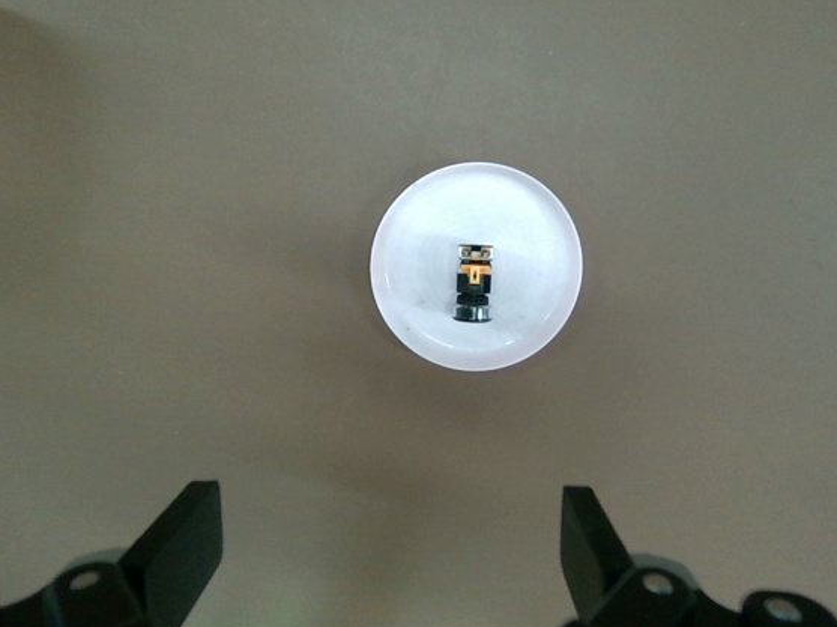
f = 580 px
- the white plate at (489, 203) side-to-side offset from the jaws: right by 6.1 centimeters
- end effector advance needed to reach the white plate: 35.6 centimeters
- Cam-frame fingertip up/down to face the white plate: up
